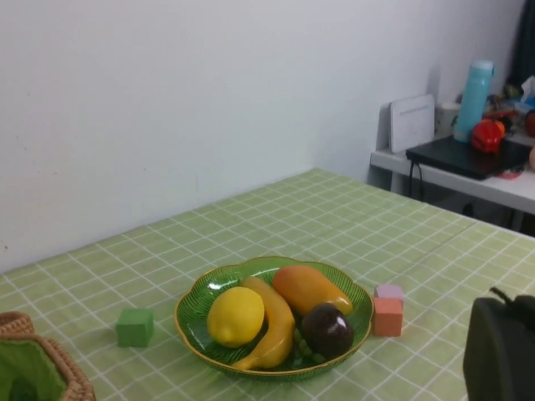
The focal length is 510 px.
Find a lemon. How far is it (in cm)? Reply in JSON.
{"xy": [234, 321], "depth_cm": 58.5}
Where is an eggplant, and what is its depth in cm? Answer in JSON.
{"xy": [324, 336], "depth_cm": 57.5}
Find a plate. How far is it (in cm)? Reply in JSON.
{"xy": [297, 369], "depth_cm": 58.4}
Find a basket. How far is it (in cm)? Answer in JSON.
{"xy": [44, 346], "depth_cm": 43.4}
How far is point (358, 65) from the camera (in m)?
1.233
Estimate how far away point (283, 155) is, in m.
1.155
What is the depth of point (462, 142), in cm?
148.5
